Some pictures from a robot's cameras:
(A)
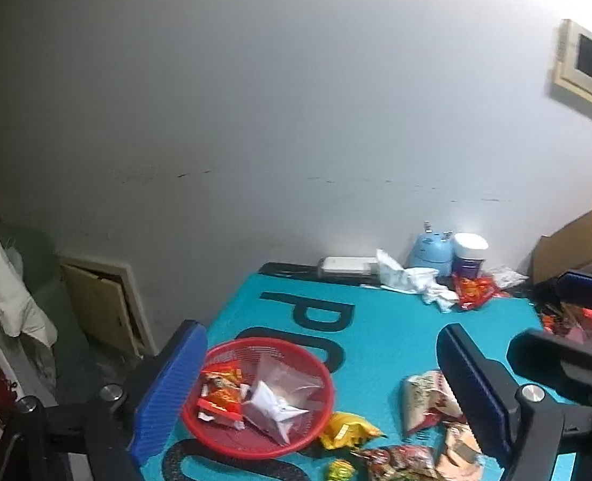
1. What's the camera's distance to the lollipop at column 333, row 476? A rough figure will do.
27 centimetres.
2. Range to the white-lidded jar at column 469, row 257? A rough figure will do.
58 centimetres.
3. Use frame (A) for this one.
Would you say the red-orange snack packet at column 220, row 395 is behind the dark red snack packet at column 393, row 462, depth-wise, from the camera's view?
Yes.
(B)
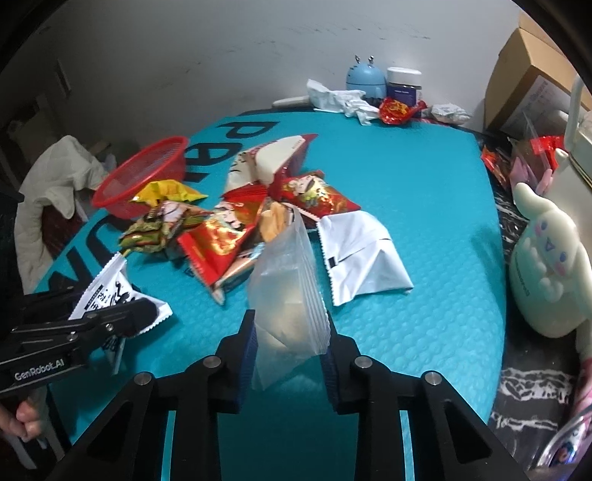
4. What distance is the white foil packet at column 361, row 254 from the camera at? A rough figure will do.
14 centimetres.
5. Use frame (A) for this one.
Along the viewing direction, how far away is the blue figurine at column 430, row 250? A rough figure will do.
59 centimetres.
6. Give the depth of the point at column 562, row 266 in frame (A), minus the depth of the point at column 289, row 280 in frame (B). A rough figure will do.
36 centimetres.
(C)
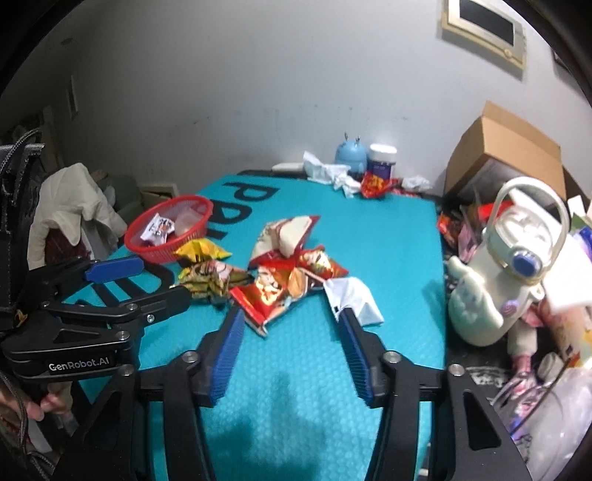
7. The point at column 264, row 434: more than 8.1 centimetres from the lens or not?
Yes.
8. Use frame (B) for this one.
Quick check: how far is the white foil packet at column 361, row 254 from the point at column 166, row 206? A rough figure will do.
16 centimetres.
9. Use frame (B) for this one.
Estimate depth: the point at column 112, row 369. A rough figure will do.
11 centimetres.
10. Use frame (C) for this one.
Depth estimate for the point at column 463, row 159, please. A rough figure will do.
33 centimetres.
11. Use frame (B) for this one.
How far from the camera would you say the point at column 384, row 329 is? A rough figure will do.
13 centimetres.
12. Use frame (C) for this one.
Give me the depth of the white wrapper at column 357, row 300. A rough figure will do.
23 centimetres.
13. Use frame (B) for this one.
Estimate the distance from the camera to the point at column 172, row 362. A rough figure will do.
14 centimetres.
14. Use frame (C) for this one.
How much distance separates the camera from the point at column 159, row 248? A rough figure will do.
30 centimetres.
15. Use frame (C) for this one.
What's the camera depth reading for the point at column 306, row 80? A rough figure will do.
47 centimetres.
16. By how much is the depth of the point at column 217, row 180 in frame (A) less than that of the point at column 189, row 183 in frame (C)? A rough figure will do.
19 centimetres.
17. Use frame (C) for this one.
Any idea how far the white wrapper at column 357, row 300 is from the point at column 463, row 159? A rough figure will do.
37 centimetres.
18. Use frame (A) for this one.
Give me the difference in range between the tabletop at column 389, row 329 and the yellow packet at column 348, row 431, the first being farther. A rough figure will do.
22 centimetres.
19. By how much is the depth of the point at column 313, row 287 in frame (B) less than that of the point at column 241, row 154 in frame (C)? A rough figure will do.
59 centimetres.
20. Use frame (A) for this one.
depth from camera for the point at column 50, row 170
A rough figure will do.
83 centimetres.
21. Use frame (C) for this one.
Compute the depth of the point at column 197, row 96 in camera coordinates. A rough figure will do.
61 centimetres.
